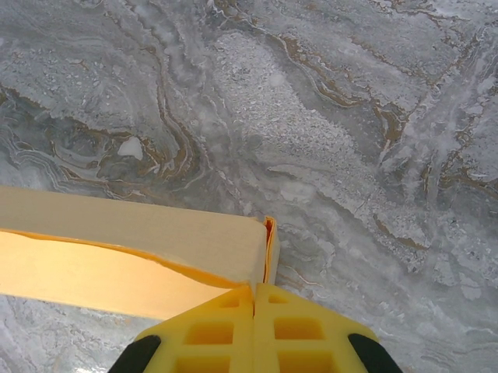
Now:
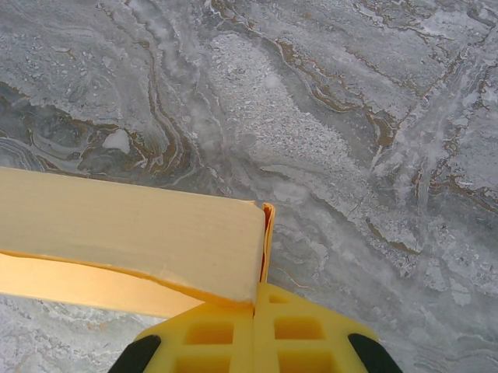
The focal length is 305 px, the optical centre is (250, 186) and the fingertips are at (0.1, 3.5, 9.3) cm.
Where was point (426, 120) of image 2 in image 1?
[437, 111]
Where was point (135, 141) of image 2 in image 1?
[147, 147]
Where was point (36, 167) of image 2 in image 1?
[59, 177]
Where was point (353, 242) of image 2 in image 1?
[360, 239]
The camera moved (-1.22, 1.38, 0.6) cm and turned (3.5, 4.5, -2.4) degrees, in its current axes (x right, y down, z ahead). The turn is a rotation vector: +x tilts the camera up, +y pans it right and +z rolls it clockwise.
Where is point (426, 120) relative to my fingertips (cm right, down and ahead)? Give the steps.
Match in image 1: (437, 111)
Lens distortion: small
With the camera's turn undone = (437, 111) rotated by (-3.5, -4.5, 2.4) degrees = (406, 140)
Disparity in x = 406 − 426 = -20 px
Pixels from centre = 406 − 250 = 156 px
Depth = (focal length × move right − pixels from centre × move ahead) ÷ disparity = (305 × (-1.22) − 156 × 0.6) ÷ (-20) = (-372.1 − 93.6) ÷ (-20) = -465.7 ÷ (-20) = 23.3 cm
Right of the camera ≈ 13.7 cm
Down from the camera ≈ -5.1 cm
Offset = (right, down, depth) − fingertips = (13.7, -5.1, 23.3) − (0.1, 3.5, 9.3) = (13.6, -8.6, 14.0) cm
Between the fingers? no
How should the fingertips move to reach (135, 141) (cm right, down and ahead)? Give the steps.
Match in image 1: (147, 147)
Lens distortion: small
With the camera's turn undone = (147, 147) rotated by (-3.5, -4.5, 2.4) degrees = (122, 160)
Disparity in y = 160 − 141 = 19 px
Pixels from centre = 160 − 186 = -26 px
Depth = (focal length × move down − pixels from centre × move ahead) ÷ disparity = (305 × 1.38 − (-26) × 0.6) ÷ 19 = (420.9 − (-15.6)) ÷ 19 = 436.5 ÷ 19 = 23.0 cm
Right of the camera = (x − centre x) × depth ÷ focal length = (135 − 250) × 23.0 ÷ 305 = -8.7 cm
Down from the camera = (y − centre y) × depth ÷ focal length = (141 − 186) × 23.0 ÷ 305 = -3.4 cm
Offset = (right, down, depth) − fingertips = (-8.7, -3.4, 23.0) − (0.1, 3.5, 9.3) = (-8.8, -6.9, 13.7) cm
Between the fingers? no
